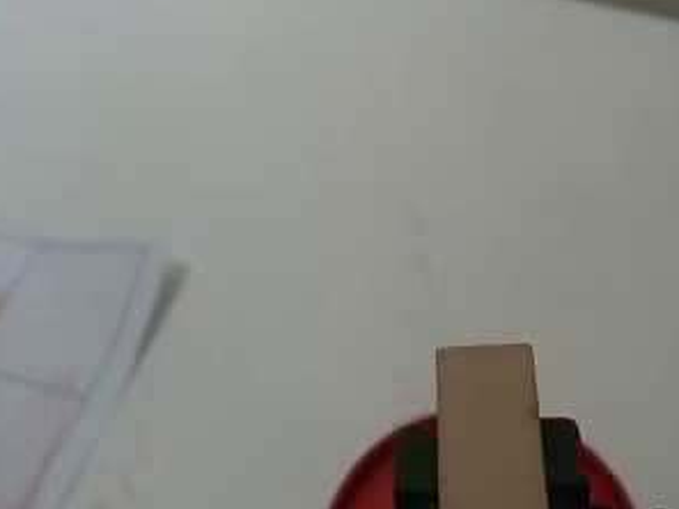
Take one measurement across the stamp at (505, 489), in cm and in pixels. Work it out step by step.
True size ≈ 1.7 cm
Endpoints: (439, 493), (547, 488)
Apparent size = √((547 − 439)² + (493 − 488)²) = 108 px
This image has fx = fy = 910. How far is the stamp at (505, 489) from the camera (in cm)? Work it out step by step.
Distance = focal length × true size ÷ apparent size = 910 × 1.7 ÷ 108 = 14.3 cm
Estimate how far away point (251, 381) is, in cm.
22.9
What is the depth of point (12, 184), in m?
0.259
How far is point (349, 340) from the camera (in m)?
0.239
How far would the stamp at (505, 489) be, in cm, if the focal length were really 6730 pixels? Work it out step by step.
Distance = focal length × true size ÷ apparent size = 6730 × 1.7 ÷ 108 = 105.9 cm
